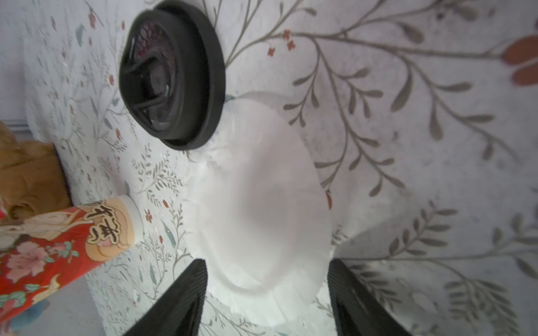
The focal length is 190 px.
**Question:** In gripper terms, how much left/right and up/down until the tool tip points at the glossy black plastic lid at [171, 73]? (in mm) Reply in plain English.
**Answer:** Lining the jaws up with the glossy black plastic lid at [171, 73] requires a translation of 58 mm left and 83 mm up.

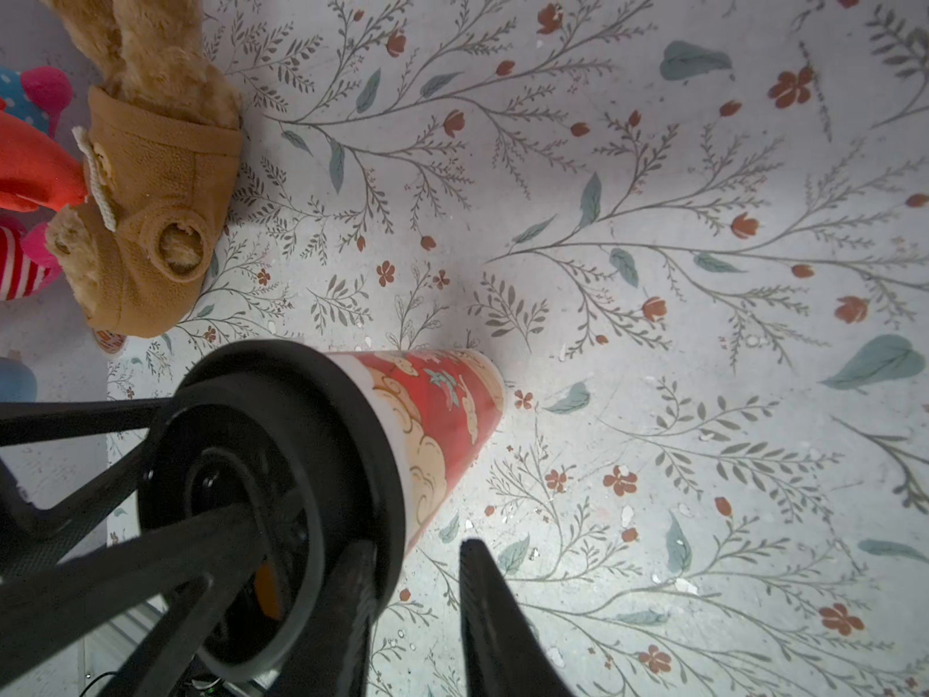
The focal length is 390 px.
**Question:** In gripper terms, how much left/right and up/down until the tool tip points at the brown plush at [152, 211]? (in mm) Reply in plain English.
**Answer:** Lining the jaws up with the brown plush at [152, 211] requires a translation of 201 mm left and 39 mm up.

